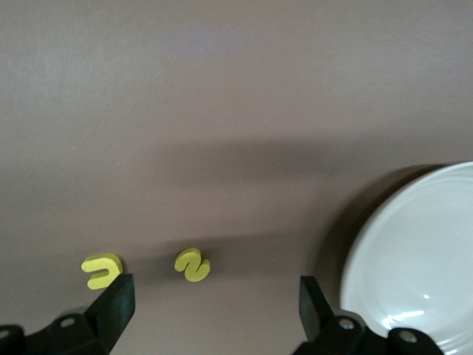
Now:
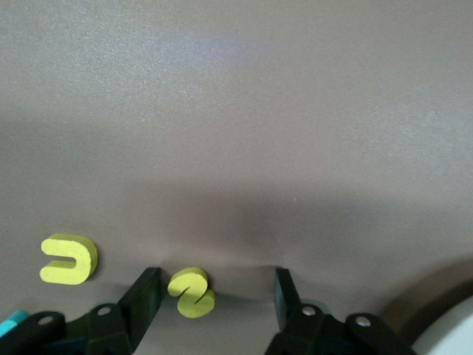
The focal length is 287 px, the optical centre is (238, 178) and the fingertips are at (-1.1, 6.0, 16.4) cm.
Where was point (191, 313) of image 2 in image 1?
[196, 278]
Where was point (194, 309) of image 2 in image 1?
[197, 275]
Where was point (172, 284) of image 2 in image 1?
[177, 263]
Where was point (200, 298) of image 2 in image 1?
[199, 267]
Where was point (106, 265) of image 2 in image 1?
[129, 266]
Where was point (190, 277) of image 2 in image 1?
[187, 256]
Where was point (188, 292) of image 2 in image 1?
[189, 265]
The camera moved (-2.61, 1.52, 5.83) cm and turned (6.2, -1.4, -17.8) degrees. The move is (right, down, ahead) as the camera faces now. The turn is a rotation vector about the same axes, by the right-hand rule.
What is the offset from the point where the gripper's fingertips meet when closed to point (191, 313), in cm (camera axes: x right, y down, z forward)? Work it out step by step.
Match in image 1: (196, 278)
Lens distortion: small
Without the rotation = (196, 278) rotated by (-6.2, 1.4, 17.8) degrees = (167, 296)
Shift in x = 167 - 191 = -24 px
Pixels from centre = 167 - 238 = -71 px
Depth = (focal length * move right - pixels from centre * move ahead) / shift = (287 * (-2.61) - (-71) * 5.83) / (-24) = (-749.07 - (-413.93)) / (-24) = -335.14 / (-24) = 14.0 cm
Right of the camera = (x - centre x) * depth / focal length = (191 - 238) * 14.0 / 287 = -2.3 cm
Down from the camera = (y - centre y) * depth / focal length = (313 - 178) * 14.0 / 287 = 6.6 cm
From the fingertips = (right, down, depth) - fingertips = (-2.3, 6.6, 14.0) - (-1.1, 6.0, 16.4) = (-1.2, 0.6, -2.4) cm
Would the fingertips close on that exact spot? yes
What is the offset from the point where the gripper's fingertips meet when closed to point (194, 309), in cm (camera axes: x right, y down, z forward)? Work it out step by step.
Match in image 1: (197, 275)
Lens distortion: small
Without the rotation = (197, 275) rotated by (-6.2, 1.4, 17.8) degrees = (169, 293)
Shift in x = 169 - 194 = -25 px
Pixels from centre = 169 - 238 = -69 px
Depth = (focal length * move right - pixels from centre * move ahead) / shift = (287 * (-2.61) - (-69) * 5.83) / (-25) = (-749.07 - (-402.27)) / (-25) = -346.8 / (-25) = 13.9 cm
Right of the camera = (x - centre x) * depth / focal length = (194 - 238) * 13.9 / 287 = -2.1 cm
Down from the camera = (y - centre y) * depth / focal length = (309 - 178) * 13.9 / 287 = 6.3 cm
From the fingertips = (right, down, depth) - fingertips = (-2.1, 6.3, 13.9) - (-1.1, 6.0, 16.4) = (-1.0, 0.3, -2.5) cm
Would the fingertips close on that exact spot? yes
